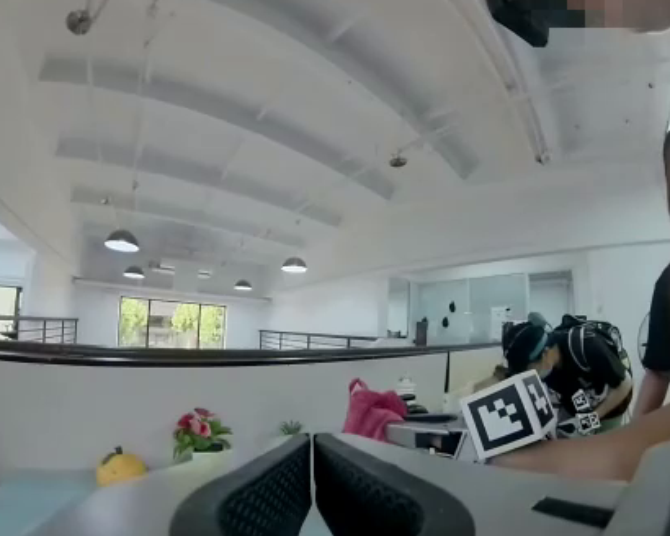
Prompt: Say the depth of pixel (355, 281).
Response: Somewhere near 515.1 centimetres.

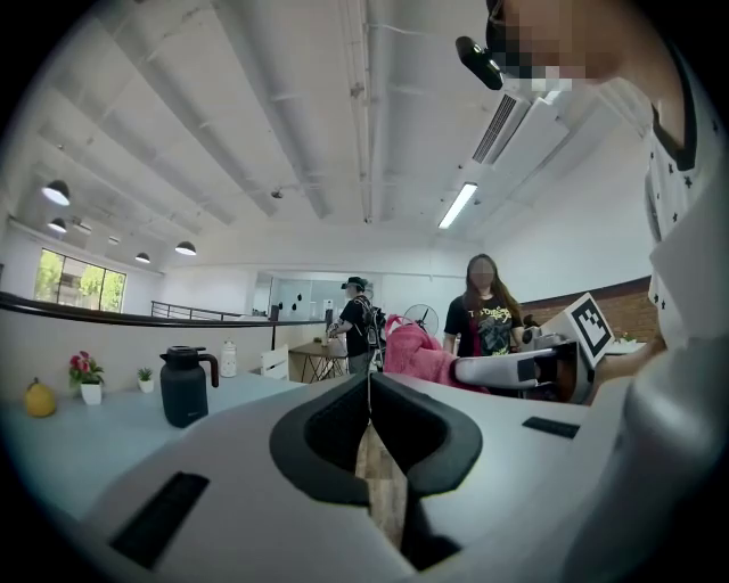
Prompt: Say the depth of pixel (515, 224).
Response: Somewhere near 268.7 centimetres.

